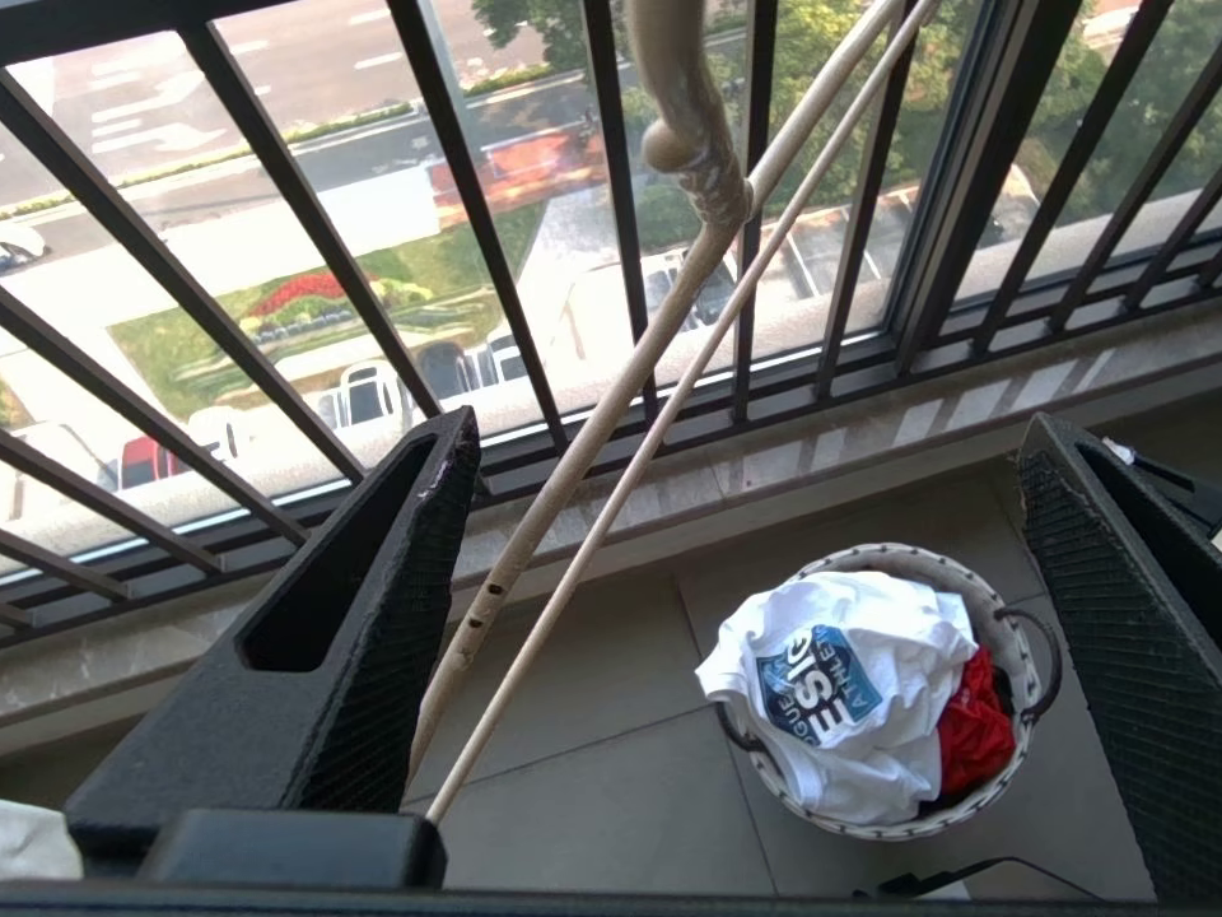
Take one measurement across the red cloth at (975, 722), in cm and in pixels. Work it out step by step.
True size: about 14.2 cm
Edges: (971, 658), (979, 785)
Size in pixels = sqrt((979 - 971)^2 + (785 - 658)^2) = 127 px
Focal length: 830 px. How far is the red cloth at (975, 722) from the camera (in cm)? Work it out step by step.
Depth = focal length * true size / size in pixels = 830 * 14.2 / 127 = 92.8 cm
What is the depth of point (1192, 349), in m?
1.171
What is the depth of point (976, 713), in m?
0.950
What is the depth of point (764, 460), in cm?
110.9
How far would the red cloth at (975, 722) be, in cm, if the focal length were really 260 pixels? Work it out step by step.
Depth = focal length * true size / size in pixels = 260 * 14.2 / 127 = 29.1 cm
